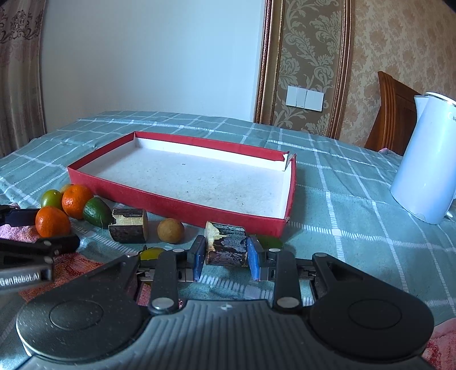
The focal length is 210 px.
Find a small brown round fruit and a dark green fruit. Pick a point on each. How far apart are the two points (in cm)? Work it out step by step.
Small brown round fruit: pixel (170, 230), depth ≈ 19.7 cm
Dark green fruit: pixel (97, 212), depth ≈ 20.2 cm
Gap in the image plane ≈ 8.9 cm
Depth gap = 20.2 − 19.7 = 0.5 cm
Distance = √(gap in the image plane² + depth gap²) = √(8.9² + 0.5²) = 8.9 cm
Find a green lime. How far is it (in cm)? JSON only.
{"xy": [51, 198], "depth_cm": 19.5}
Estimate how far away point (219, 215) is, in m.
0.209
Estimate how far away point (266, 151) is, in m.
0.360
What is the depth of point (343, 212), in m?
0.276
